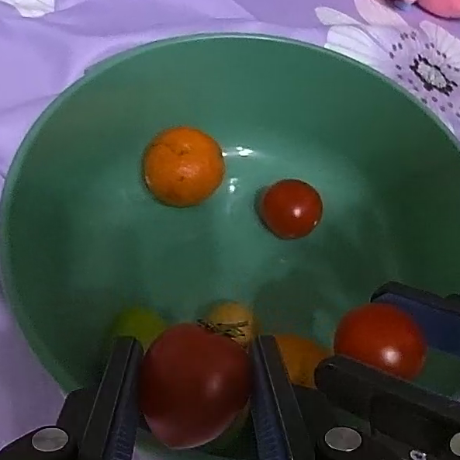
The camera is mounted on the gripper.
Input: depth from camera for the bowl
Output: Its depth is about 9.0 inches.
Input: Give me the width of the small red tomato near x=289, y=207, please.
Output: roughly 1.2 inches
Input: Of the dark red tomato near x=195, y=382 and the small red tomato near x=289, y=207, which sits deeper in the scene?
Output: It would be the small red tomato.
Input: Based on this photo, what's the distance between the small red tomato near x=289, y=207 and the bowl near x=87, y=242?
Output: It's about 4.0 inches.
